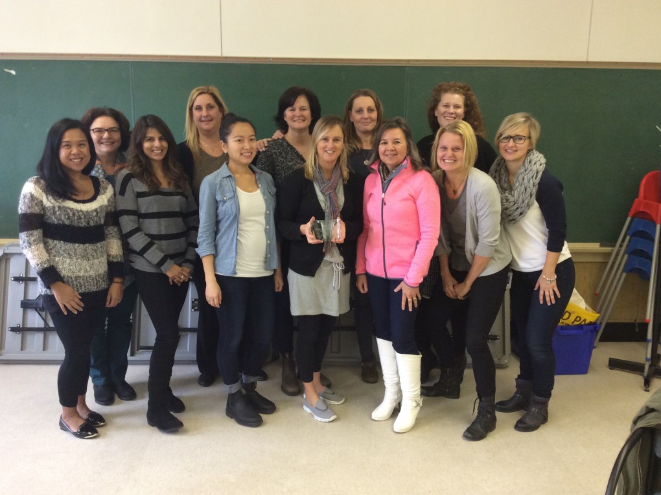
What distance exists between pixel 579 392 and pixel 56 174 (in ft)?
10.3

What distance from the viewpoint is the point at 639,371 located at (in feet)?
10.3

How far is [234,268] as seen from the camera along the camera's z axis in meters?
2.29

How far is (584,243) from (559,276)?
1.51 meters

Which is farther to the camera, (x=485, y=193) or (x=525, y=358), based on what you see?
(x=525, y=358)

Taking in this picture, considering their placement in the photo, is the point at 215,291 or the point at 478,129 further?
the point at 478,129

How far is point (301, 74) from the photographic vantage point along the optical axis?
132 inches

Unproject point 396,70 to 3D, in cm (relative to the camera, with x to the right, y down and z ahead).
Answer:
(48, -129, 337)

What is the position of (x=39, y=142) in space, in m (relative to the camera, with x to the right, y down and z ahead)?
(-2.12, -0.77, 3.38)

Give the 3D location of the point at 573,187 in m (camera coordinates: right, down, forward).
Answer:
(1.85, -0.46, 3.53)

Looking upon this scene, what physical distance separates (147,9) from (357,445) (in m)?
3.15

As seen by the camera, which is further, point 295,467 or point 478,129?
point 478,129

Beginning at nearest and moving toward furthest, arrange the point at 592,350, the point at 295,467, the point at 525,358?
the point at 295,467, the point at 525,358, the point at 592,350

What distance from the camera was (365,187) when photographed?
2369 mm

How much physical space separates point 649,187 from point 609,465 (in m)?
2.15

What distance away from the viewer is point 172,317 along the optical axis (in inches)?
93.2

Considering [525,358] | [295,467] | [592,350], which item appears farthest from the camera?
[592,350]

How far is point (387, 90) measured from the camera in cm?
339

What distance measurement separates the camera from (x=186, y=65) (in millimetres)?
3328

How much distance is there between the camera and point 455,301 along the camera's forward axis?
8.41 feet

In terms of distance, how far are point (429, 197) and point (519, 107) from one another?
5.73 feet

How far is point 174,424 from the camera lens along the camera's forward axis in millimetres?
2365

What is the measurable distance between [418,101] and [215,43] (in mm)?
1524
